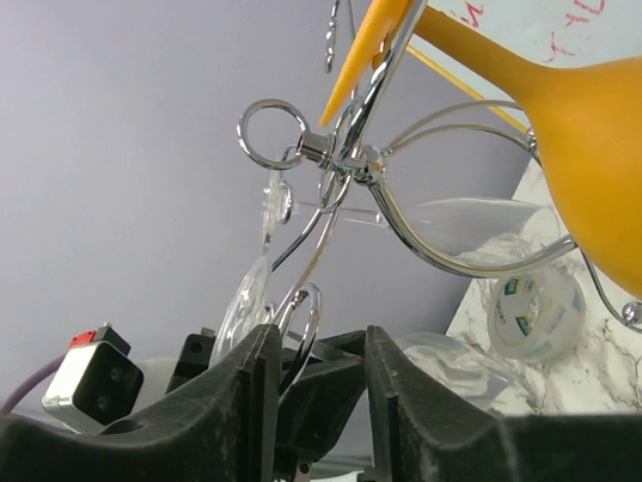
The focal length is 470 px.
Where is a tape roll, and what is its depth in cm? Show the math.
Location: (535, 322)
Opposite edges: (488, 329), (584, 303)
Size in pixels = √((584 − 488)² + (329 − 303)²) = 99 px
Actual size ≈ 11.1 cm
Depth = focal length × actual size ÷ size in pixels = 470 × 11.1 ÷ 99 = 52.7 cm
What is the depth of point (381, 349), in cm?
11.5
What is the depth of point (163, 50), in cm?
55.9
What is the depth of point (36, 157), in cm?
59.3
